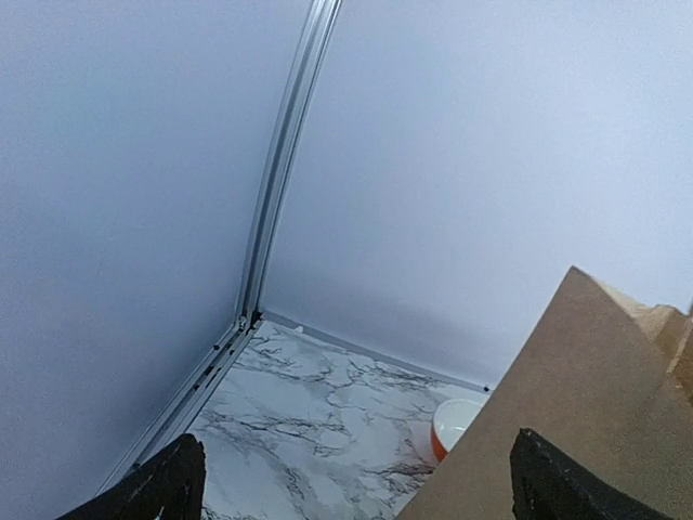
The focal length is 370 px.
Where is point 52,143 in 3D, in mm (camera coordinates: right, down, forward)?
(-167, -69, 147)

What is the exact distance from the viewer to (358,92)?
18.48 inches

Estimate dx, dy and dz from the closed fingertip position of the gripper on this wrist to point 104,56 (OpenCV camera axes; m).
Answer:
(-0.149, -0.178, 0.064)

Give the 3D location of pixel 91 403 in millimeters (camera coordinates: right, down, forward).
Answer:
(-225, 117, 244)

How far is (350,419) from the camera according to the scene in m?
0.438

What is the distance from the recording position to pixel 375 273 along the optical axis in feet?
1.842

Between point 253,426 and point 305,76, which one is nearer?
point 253,426

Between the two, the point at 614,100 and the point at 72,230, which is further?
the point at 614,100

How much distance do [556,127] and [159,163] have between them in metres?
0.488

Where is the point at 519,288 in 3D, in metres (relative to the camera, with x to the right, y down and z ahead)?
(0.257, 0.033, 0.528)

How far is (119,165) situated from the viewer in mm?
213

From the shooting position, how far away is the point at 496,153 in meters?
0.466

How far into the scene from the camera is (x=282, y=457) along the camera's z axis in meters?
0.356

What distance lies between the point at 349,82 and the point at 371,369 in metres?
0.420

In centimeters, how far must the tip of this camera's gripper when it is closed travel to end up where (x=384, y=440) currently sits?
36.8

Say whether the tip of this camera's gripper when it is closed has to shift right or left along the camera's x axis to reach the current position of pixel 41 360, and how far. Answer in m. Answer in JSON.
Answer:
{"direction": "left", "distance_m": 0.211}

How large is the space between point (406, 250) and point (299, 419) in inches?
11.16

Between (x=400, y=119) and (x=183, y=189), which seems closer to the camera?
(x=183, y=189)

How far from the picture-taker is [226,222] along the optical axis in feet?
1.433

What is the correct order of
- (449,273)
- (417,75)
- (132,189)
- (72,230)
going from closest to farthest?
(72,230)
(132,189)
(417,75)
(449,273)

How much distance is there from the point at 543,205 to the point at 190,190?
460 mm

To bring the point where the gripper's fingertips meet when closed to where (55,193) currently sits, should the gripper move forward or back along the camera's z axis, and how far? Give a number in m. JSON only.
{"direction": "forward", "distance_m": 0.070}

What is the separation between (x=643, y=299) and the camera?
0.491 metres

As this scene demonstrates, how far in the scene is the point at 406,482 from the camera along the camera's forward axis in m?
0.369

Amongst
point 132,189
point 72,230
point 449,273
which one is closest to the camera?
point 72,230

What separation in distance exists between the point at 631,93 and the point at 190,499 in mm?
636

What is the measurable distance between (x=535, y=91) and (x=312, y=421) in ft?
1.724
